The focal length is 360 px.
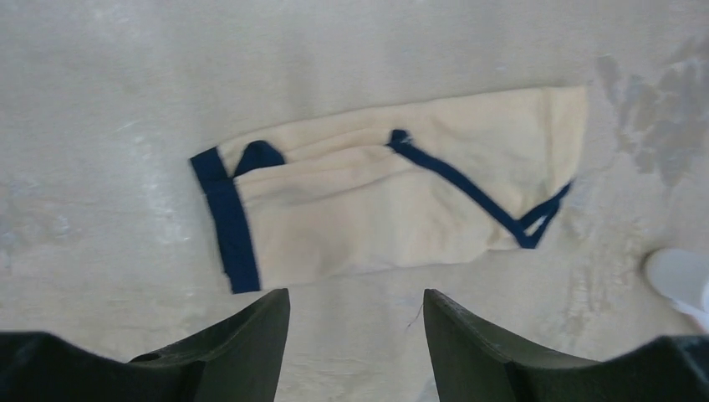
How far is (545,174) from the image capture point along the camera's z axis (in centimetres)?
23.4

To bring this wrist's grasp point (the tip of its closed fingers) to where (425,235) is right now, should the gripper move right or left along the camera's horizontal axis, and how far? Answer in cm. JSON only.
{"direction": "right", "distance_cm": 4.2}

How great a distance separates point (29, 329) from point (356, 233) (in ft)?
0.599

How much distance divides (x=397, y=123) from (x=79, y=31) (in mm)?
156

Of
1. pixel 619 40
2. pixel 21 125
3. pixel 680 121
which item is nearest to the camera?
pixel 21 125

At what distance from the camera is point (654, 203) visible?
0.260 metres

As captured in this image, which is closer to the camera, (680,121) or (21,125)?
(21,125)

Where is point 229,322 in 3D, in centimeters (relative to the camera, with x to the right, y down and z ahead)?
(-3.6, 3.2, 9.8)

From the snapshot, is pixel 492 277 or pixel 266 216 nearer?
pixel 266 216

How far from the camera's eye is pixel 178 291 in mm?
203

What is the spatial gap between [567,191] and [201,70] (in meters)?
0.231

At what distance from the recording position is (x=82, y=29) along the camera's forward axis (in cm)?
16.1

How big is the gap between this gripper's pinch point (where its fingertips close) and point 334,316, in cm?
9.0

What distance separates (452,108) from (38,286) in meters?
0.242

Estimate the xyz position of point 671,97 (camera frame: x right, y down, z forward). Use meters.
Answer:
(0.207, -0.072, 0.239)

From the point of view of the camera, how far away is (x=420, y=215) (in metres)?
0.222

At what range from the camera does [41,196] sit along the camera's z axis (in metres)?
0.176

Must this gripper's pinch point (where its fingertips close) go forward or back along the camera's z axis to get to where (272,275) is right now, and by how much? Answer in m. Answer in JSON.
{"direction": "forward", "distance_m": 0.058}

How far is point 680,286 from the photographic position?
0.778ft

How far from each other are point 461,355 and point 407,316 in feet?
0.504

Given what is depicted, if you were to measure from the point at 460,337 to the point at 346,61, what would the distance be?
0.150 meters

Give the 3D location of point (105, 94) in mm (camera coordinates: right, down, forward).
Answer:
(-121, -53, 170)

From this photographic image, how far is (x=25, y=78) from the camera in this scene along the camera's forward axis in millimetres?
162

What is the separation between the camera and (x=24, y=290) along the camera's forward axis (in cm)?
18.5

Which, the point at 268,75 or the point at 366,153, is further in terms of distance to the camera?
the point at 366,153

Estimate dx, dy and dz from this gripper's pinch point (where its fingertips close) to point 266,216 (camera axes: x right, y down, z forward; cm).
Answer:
(-4.9, -3.0, 5.2)

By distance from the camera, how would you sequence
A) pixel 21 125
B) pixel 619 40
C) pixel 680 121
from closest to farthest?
pixel 21 125 → pixel 619 40 → pixel 680 121
